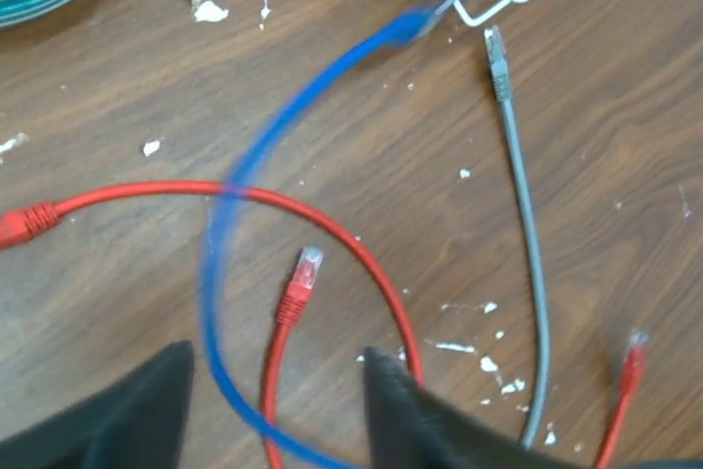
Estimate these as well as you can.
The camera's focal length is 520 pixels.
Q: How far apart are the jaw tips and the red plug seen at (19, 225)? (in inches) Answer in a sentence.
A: It measures 6.3 inches.
